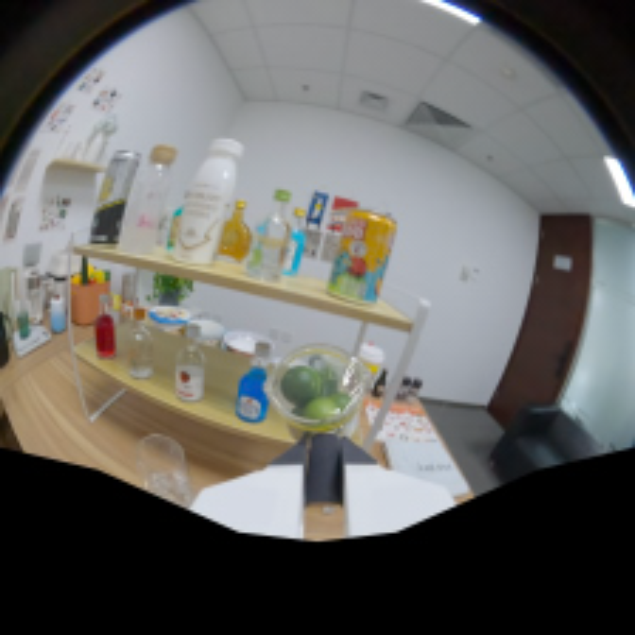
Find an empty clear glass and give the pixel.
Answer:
(163, 463)

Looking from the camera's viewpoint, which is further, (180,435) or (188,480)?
(180,435)

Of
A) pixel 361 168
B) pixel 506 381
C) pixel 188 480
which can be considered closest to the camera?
pixel 188 480

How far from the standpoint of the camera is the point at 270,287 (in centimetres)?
22.1

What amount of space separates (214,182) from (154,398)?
0.27 m

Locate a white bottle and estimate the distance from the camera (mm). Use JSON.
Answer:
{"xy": [211, 199], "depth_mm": 216}

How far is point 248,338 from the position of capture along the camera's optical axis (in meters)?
0.74

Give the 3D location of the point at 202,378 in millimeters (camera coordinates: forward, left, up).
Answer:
(276, 141, -73)

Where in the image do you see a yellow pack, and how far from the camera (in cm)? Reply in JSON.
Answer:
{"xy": [361, 256], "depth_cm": 22.6}

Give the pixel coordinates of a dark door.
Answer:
[559, 327]

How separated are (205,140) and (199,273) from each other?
79.53 inches

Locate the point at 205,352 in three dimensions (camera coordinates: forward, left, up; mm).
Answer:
(412, 202, -61)

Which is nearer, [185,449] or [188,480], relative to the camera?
[188,480]

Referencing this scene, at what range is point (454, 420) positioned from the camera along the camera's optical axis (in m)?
2.07

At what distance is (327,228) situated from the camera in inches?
76.97

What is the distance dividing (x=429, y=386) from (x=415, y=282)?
1.11 m

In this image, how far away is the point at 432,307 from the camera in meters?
2.13

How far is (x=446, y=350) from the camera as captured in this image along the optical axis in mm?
2236

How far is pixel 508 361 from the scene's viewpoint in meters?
2.27

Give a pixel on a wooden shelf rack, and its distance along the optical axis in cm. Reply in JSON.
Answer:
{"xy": [214, 276], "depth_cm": 21.8}

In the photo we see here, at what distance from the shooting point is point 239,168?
71.42 inches

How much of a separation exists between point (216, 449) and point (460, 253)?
2393 mm

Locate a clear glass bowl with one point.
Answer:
[313, 386]
